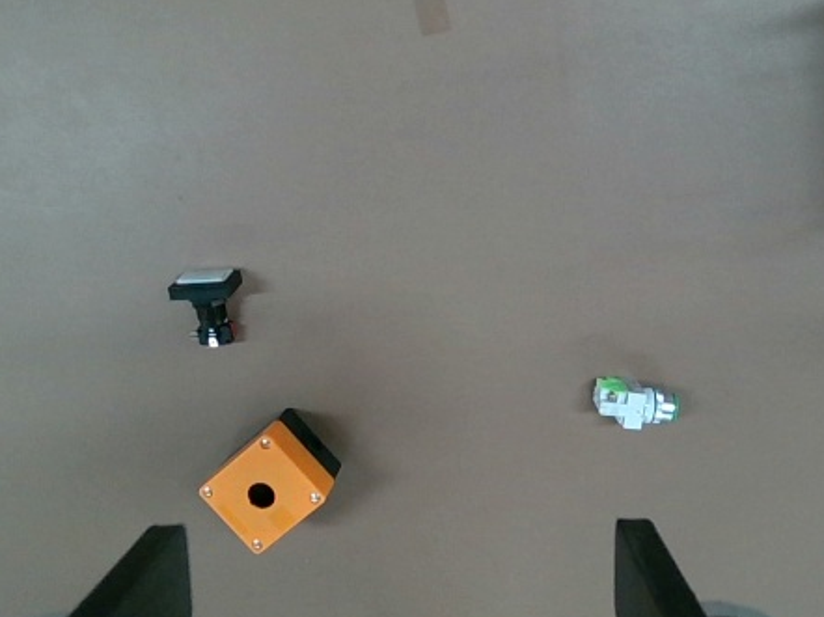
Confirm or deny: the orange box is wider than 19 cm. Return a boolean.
false

